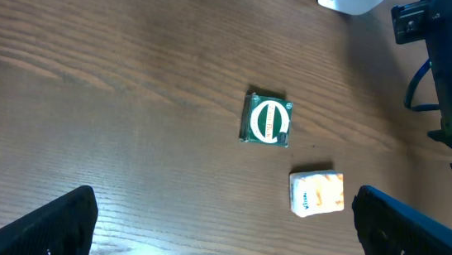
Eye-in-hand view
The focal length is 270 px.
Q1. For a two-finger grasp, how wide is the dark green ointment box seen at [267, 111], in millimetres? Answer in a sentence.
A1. The dark green ointment box seen at [267, 111] is approximately 66 mm in width.

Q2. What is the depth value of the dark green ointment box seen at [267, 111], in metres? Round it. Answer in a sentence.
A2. Along the camera's viewing axis, the dark green ointment box seen at [267, 111] is 0.36 m out.

